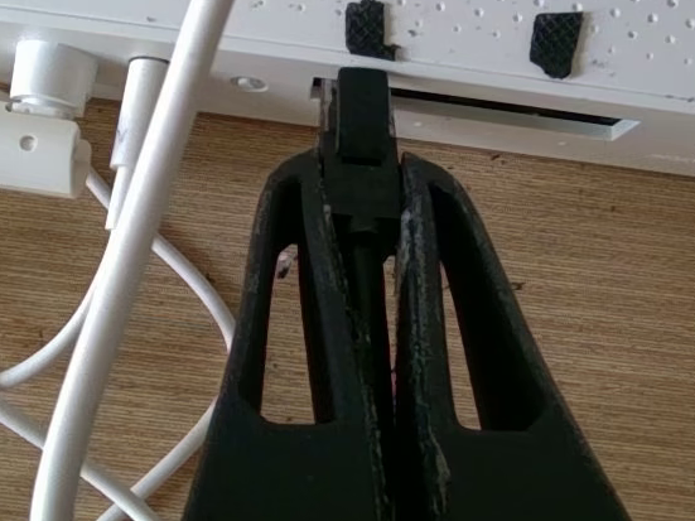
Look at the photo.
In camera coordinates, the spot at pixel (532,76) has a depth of 14.2 centimetres.
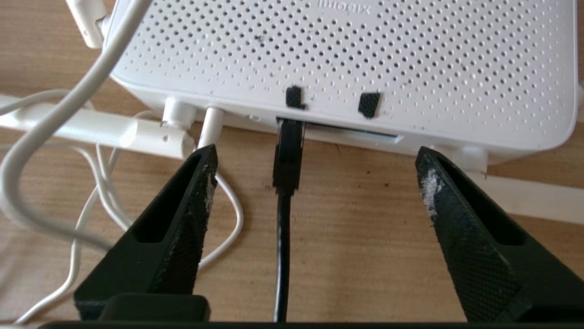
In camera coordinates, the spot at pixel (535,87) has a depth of 12.8 centimetres.
